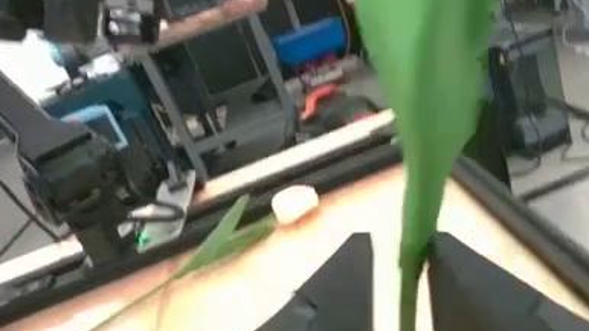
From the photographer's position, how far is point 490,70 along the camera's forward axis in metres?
1.96

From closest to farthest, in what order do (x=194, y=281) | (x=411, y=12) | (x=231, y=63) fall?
(x=411, y=12), (x=194, y=281), (x=231, y=63)

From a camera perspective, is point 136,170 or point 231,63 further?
point 231,63

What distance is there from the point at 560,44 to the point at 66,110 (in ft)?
9.90

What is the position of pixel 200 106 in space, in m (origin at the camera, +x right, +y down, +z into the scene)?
(-0.553, -0.359, 3.074)

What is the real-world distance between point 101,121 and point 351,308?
2.60 meters

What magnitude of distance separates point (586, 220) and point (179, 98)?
222.4cm

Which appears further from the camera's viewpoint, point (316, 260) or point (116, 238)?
point (116, 238)

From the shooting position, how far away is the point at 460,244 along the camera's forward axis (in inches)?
3.73

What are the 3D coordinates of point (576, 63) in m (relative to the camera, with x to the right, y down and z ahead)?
(1.710, -0.623, 2.793)

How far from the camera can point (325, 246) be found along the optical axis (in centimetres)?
45.5

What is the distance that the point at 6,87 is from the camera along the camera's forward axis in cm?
51.2

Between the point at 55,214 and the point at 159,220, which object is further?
the point at 159,220

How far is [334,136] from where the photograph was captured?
2.271 ft

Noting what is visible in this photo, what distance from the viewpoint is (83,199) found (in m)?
0.53

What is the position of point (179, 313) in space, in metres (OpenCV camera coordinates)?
(-0.100, 0.131, 0.450)

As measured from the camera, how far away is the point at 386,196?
494mm

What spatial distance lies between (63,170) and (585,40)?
343.7 cm

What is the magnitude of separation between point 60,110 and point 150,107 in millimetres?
400

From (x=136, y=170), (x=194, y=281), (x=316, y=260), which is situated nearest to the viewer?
(x=316, y=260)

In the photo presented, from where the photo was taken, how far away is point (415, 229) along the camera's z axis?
96mm

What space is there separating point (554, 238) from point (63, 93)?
2519 millimetres

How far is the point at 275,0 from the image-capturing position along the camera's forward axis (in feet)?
14.54
